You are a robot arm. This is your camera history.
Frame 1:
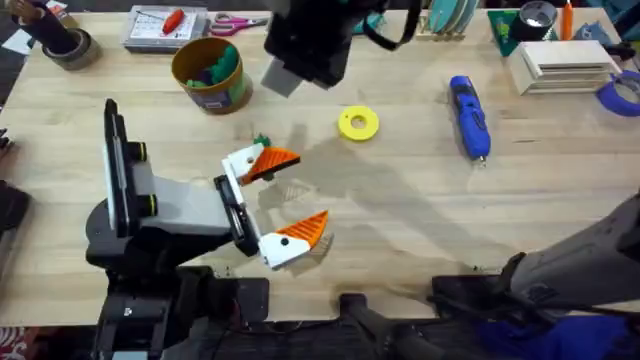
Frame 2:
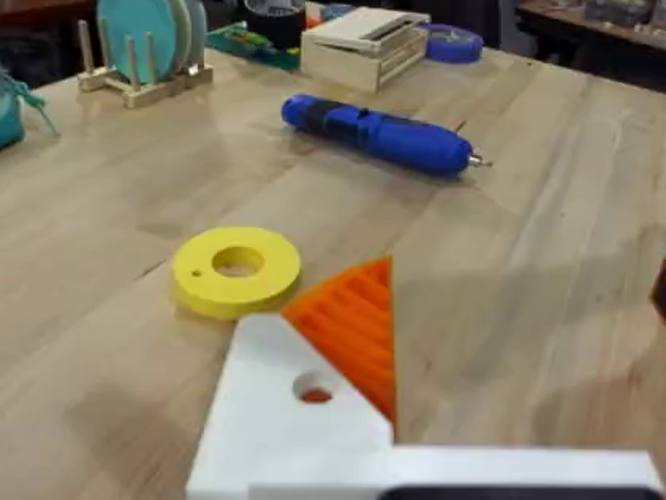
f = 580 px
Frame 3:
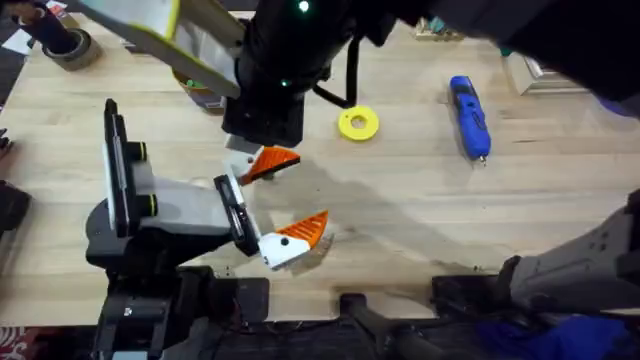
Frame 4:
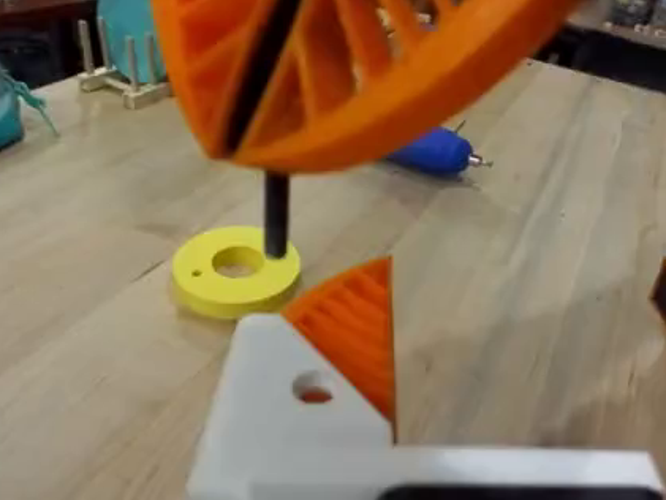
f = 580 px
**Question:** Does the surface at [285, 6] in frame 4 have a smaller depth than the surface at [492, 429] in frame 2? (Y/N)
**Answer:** Y

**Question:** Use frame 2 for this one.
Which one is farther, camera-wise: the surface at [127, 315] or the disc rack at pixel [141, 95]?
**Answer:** the disc rack at pixel [141, 95]

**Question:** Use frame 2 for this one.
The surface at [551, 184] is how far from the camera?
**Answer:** 581 mm

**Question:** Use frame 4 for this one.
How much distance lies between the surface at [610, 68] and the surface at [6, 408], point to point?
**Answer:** 1756 mm

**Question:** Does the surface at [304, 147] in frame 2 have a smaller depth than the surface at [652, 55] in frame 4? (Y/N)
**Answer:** Y

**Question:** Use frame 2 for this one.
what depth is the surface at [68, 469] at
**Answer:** 306 mm

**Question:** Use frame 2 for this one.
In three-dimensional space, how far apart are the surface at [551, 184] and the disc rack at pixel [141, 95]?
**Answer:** 452 mm

